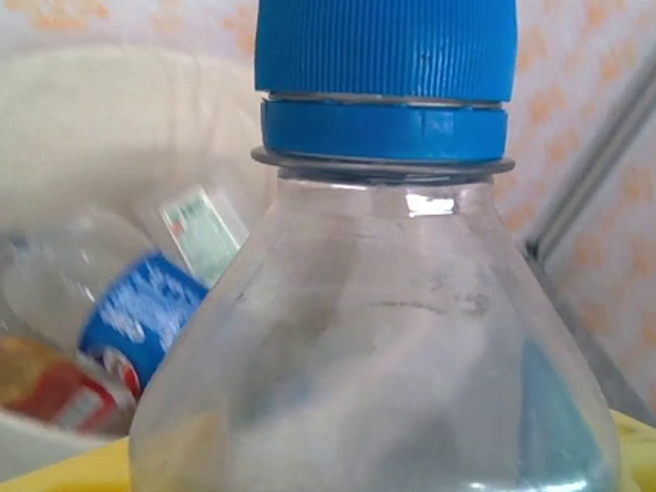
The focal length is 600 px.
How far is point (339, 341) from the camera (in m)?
0.06
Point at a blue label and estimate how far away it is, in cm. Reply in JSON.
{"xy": [146, 307], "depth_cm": 26.5}
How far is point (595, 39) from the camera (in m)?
0.65
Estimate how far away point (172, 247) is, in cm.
30.9
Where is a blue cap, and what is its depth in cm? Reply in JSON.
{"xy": [385, 57], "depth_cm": 6.5}
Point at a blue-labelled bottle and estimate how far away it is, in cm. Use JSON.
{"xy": [374, 410], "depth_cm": 5.8}
